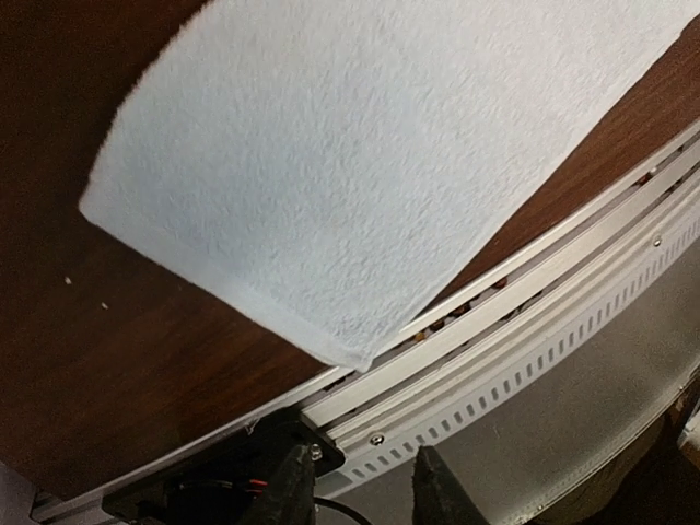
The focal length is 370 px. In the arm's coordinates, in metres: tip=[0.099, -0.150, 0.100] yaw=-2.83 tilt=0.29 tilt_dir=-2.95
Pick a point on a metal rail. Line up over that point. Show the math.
Metal rail: pixel (492, 362)
Going straight down, the gripper lands at: (307, 298)
Offset right in the picture ≈ 0.123 m
Offset up in the picture ≈ -0.073 m
Picture right, in the arm's axes = (cos(yaw), sin(yaw)) = (cos(-2.83), sin(-2.83)) = (-0.952, -0.307)
Picture up, in the arm's axes = (-sin(yaw), cos(yaw)) = (0.307, -0.952)
Move = offset right * picture right + offset up * picture up = 0.123 * (-0.952, -0.307) + (-0.073) * (0.307, -0.952) = (-0.140, 0.032) m
Target = tip + move = (0.099, -0.150) + (-0.140, 0.032) = (-0.041, -0.118) m
Distance to move = sqrt((-0.140)^2 + 0.032^2) = 0.144 m
Lined up before moving (within 0.02 m)? 0.144 >= 0.02, so no
